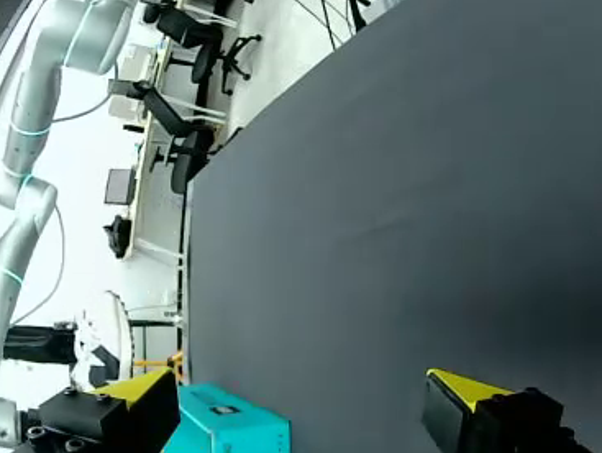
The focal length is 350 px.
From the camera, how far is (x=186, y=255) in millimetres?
1172

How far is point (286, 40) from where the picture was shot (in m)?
2.488

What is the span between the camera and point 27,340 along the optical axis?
1.627 meters

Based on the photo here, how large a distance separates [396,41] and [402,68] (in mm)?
59

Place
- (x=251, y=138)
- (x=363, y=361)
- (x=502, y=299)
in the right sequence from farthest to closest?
(x=251, y=138)
(x=363, y=361)
(x=502, y=299)

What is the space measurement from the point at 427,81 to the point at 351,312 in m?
0.348

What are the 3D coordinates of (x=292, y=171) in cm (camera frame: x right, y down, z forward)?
(-1.6, -10.8, 67.5)

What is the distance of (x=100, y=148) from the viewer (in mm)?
3001

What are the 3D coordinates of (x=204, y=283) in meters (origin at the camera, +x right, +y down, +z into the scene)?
(-0.288, 0.167, 0.994)

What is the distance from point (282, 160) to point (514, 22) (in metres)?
0.513

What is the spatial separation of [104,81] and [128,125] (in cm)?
86.4

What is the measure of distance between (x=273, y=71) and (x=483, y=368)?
2.682m

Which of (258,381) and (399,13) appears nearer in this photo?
(399,13)

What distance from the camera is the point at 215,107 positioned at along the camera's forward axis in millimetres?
3567

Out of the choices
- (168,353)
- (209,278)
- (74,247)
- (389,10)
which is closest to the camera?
(389,10)

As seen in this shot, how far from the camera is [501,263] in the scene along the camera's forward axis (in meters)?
0.320

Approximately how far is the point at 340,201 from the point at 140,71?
3.926 m

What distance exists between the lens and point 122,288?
2.884 meters

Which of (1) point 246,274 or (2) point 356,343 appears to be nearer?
(2) point 356,343

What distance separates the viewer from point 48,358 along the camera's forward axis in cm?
170.6

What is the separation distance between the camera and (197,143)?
245.5cm

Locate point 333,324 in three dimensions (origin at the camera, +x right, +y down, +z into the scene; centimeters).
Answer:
(5.1, 15.0, 51.9)

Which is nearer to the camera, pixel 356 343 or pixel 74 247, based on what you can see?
pixel 356 343
